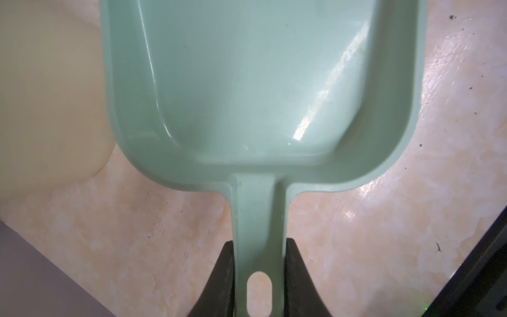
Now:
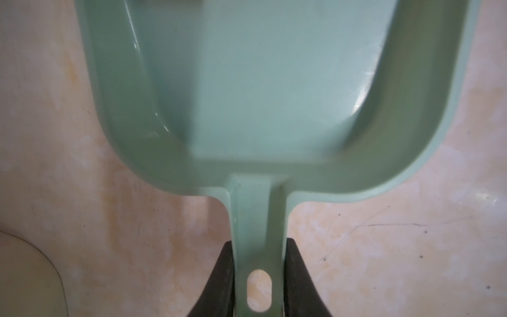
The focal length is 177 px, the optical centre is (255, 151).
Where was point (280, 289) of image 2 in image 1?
on the gripper
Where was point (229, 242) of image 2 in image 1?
on the gripper
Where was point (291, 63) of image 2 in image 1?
out of view
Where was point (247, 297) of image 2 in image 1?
on the gripper
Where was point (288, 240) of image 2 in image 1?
on the gripper
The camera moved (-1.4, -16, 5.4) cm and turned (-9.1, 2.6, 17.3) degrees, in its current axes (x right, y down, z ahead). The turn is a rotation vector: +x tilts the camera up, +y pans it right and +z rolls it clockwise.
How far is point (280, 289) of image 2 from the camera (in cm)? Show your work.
In image 1: it moves with the camera, so can't triangulate
Depth ≈ 6.7 cm
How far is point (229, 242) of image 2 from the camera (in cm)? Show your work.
In image 1: it moves with the camera, so can't triangulate
Depth ≈ 7.9 cm
